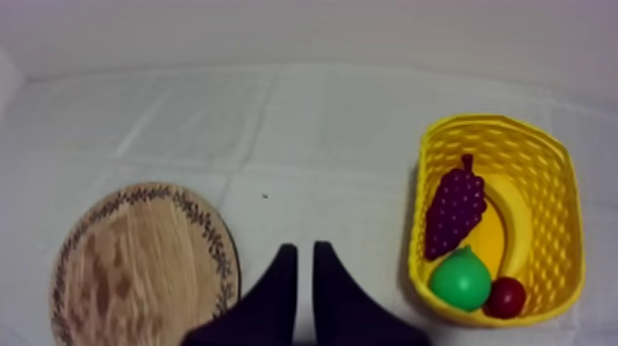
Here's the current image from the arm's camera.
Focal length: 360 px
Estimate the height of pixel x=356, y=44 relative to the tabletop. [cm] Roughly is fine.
~4 cm
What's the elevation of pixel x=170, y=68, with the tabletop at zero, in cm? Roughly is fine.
~0 cm
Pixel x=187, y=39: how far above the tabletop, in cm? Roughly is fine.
~5 cm
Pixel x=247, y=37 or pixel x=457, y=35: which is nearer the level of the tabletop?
pixel x=247, y=37
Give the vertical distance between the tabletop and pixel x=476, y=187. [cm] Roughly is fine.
~5 cm
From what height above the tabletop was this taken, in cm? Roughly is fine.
~39 cm
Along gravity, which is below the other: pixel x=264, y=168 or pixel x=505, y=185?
pixel x=264, y=168
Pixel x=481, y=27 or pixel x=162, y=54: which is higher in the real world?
pixel x=481, y=27
